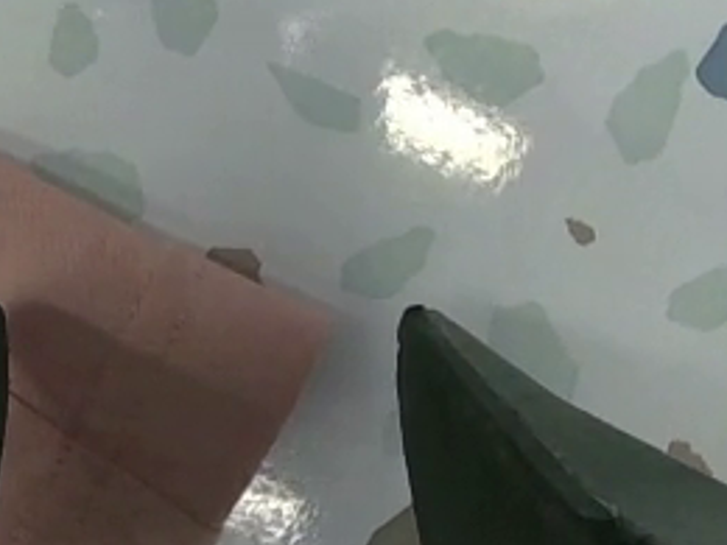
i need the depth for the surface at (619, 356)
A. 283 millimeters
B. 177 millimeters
B. 177 millimeters
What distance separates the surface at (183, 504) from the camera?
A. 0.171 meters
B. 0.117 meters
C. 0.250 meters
A. 0.171 meters
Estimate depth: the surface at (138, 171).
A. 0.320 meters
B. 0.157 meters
B. 0.157 meters
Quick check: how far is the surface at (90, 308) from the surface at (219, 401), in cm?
2.4 centimeters.
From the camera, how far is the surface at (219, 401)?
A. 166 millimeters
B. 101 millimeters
A. 166 millimeters
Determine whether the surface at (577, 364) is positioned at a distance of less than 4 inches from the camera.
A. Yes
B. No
B. No
